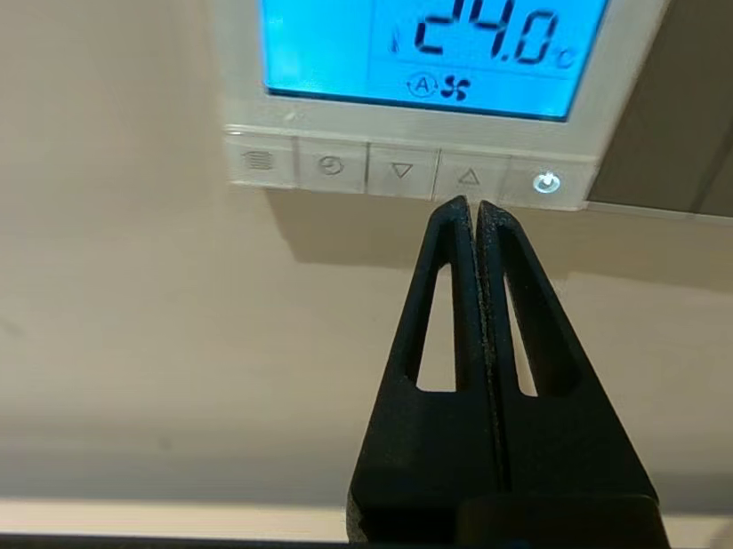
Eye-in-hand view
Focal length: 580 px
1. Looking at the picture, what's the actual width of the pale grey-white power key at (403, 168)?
The pale grey-white power key at (403, 168) has a width of 1.6 centimeters.
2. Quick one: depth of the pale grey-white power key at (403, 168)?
The estimated depth of the pale grey-white power key at (403, 168) from the camera is 13.5 centimeters.
